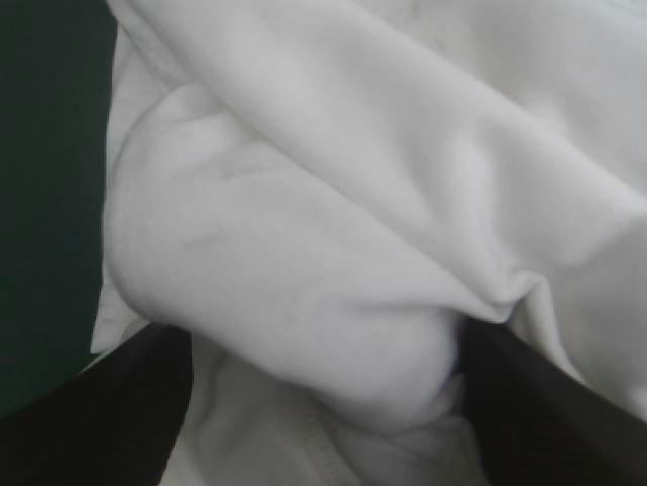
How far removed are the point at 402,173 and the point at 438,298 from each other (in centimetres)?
2.7

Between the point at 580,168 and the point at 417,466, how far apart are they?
0.073m

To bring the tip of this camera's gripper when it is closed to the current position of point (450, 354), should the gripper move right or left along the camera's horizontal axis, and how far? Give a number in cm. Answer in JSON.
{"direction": "right", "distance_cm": 2.8}

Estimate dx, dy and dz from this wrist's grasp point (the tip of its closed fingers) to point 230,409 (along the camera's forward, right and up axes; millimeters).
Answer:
(4, -24, -16)

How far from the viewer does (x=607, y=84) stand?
0.363 feet

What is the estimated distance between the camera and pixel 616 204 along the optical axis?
10.1 centimetres

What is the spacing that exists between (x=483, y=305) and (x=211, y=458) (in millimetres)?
76

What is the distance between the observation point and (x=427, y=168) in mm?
106

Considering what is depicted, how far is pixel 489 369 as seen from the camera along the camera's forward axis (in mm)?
105

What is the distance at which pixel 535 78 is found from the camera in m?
0.114

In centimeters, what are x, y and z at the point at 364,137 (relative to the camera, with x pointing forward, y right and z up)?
(10.9, 0.9, 1.8)

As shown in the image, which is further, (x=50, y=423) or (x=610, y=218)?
(x=610, y=218)

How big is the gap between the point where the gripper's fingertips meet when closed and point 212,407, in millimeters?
34

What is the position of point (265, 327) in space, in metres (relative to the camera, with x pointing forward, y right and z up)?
(0.102, -0.012, -0.022)

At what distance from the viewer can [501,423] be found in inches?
3.92

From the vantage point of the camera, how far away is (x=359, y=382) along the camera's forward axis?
4.12 inches

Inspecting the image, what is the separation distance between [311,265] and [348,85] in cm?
4.1

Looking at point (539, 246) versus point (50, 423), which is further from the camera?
point (539, 246)

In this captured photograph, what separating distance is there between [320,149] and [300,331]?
3.8 centimetres

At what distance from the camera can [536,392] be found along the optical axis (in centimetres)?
8.7

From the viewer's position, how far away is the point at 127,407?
87 mm

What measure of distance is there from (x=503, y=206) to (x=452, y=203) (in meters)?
0.012

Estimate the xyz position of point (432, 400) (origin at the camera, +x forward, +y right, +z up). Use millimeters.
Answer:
(113, 25, -41)
